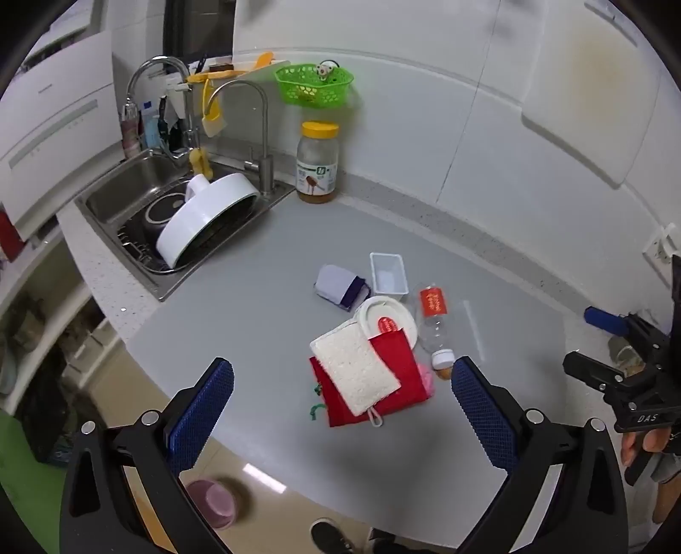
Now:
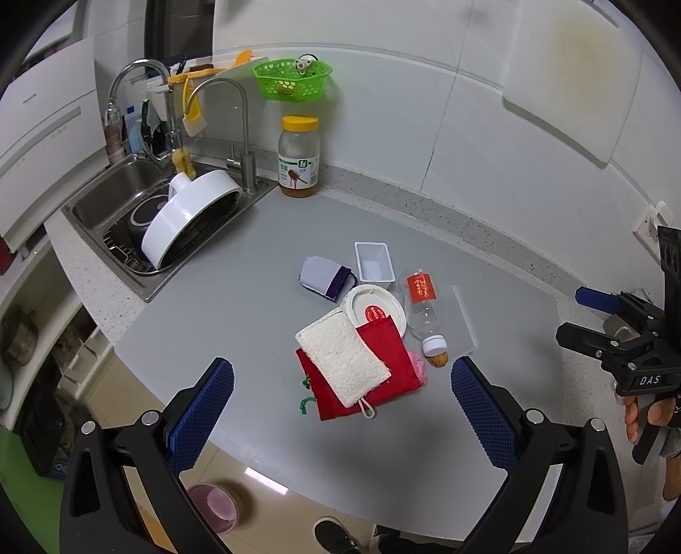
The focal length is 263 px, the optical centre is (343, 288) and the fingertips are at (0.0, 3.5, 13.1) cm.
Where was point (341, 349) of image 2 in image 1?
[354, 360]
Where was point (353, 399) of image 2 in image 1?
[362, 408]
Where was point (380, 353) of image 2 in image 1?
[391, 365]
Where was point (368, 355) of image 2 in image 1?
[379, 366]
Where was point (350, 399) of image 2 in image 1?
[359, 408]
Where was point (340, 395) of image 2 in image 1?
[350, 403]
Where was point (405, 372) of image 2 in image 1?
[414, 384]
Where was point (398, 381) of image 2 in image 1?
[406, 392]
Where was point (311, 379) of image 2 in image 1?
[323, 386]
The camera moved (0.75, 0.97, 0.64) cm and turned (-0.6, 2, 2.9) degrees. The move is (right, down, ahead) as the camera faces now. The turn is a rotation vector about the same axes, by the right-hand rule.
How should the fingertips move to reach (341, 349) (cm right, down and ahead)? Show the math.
In image 1: (354, 360)
Lens distortion: small
Without the rotation = (354, 360) rotated by (0.6, -2, -2.9) degrees = (348, 357)
Shift in y = 357 − 349 = 8 px, too small to triangulate
Depth by eye ≈ 28.6 cm
Right of the camera ≈ -0.3 cm
Down from the camera ≈ 6.8 cm
From the fingertips = (right, down, depth) − fingertips = (-0.3, 6.8, 28.6) − (0.0, 3.5, 13.1) = (-0.3, 3.3, 15.5) cm
Between the fingers? no
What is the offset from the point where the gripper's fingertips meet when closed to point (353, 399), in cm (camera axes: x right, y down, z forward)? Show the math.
In image 1: (362, 408)
Lens distortion: small
Without the rotation = (362, 408) rotated by (0.6, -2, -2.9) degrees = (359, 404)
Shift in x = 359 − 353 = 6 px, too small to triangulate
Depth by eye ≈ 27.1 cm
Right of the camera ≈ 1.0 cm
Down from the camera ≈ 12.2 cm
From the fingertips = (right, down, depth) − fingertips = (1.0, 12.2, 27.1) − (0.0, 3.5, 13.1) = (1.0, 8.7, 14.0) cm
Between the fingers? no
